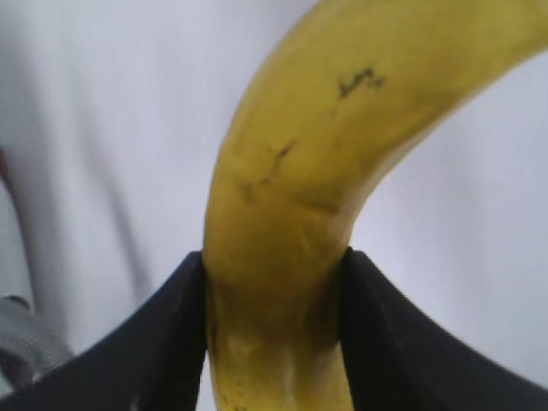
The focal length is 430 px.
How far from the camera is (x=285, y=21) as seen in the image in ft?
0.724

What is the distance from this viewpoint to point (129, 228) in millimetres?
251

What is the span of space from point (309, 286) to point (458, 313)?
0.549ft

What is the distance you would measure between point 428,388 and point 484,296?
191 mm

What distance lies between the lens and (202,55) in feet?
0.752

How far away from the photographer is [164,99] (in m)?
0.236

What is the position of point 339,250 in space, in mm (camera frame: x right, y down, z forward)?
(15, 10, 100)

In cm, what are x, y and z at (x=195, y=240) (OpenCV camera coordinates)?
(-4.4, 2.0, 24.6)

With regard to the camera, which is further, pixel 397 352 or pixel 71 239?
pixel 71 239

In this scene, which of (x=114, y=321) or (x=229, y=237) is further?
(x=114, y=321)

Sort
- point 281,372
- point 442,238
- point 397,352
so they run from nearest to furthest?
point 397,352 → point 281,372 → point 442,238

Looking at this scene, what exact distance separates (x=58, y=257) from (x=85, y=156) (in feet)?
0.203

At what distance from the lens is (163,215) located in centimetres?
24.6

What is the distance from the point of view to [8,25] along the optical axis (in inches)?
9.48

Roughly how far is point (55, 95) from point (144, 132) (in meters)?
0.055

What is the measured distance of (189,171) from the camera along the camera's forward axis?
24.0cm

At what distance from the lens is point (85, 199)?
251 mm

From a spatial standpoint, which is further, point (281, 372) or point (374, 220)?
point (374, 220)

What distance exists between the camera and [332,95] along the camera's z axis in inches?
3.08

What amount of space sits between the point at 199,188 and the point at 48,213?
92 mm

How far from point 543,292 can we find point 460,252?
4.6cm

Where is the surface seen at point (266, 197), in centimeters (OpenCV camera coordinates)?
(-0.1, -0.2, 8.6)

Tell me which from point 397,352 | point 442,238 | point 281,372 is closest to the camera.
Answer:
point 397,352
